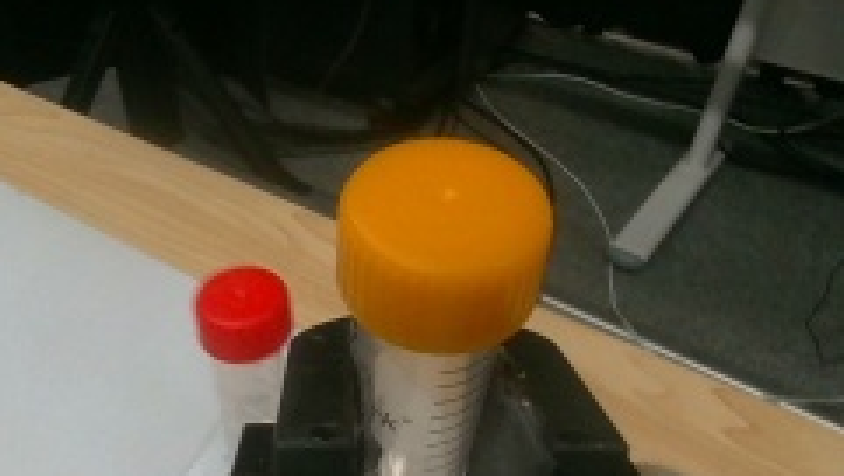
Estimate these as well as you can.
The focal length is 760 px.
**Question:** Look at the red cap located at <243, 306>: is the orange-capped tube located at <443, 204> to its left or its right in the photo?
**Answer:** Right

**Question:** Relative to where the red cap located at <243, 306> is, is the orange-capped tube farther from the lens or closer to it?
**Answer:** Closer

**Question:** Can you confirm whether the red cap located at <243, 306> is wider than 4 centimeters? True or false?
**Answer:** False

